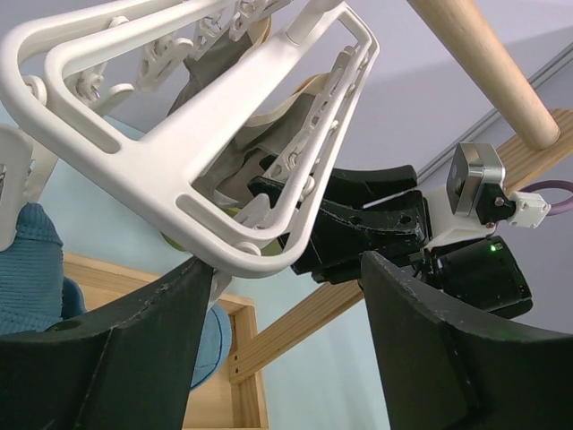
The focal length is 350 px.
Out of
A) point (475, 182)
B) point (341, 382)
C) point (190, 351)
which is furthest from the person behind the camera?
point (341, 382)

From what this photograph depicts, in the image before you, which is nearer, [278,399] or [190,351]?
[190,351]

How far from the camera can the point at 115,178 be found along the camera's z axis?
0.104m

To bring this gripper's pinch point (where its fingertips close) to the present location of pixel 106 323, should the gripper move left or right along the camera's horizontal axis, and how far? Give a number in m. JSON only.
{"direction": "left", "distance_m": 0.039}

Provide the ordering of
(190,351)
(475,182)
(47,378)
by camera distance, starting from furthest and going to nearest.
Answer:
(475,182) → (190,351) → (47,378)

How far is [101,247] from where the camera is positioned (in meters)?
0.586

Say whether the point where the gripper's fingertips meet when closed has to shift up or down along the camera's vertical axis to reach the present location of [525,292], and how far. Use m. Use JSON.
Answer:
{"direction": "down", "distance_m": 0.047}

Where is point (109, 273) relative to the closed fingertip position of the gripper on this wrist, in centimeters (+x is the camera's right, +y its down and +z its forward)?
(-26.1, 6.8, 36.0)

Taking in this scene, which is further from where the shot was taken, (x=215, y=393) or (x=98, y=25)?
(x=215, y=393)

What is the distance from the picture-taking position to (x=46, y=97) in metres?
0.102

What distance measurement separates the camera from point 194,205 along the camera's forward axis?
0.385 feet

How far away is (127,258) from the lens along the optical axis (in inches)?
23.91

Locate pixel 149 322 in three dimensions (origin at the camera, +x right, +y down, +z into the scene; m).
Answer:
(-0.035, 0.027, 0.087)

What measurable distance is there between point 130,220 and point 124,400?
2.114 feet

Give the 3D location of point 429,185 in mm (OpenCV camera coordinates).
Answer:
(441, -92, 1117)

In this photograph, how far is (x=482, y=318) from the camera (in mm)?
80

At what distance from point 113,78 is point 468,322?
0.842m

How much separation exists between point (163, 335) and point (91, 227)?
585mm

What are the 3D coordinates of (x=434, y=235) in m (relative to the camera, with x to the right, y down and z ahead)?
(0.119, 0.017, 0.289)

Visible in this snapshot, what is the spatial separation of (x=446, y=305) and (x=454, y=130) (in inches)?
42.50

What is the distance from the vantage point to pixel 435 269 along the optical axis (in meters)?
0.313

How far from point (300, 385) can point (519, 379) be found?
0.689 metres

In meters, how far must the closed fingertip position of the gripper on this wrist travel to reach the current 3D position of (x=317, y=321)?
0.351

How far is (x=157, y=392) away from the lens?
0.093 meters

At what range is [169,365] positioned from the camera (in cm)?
10.2

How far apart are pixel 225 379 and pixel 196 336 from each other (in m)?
0.503
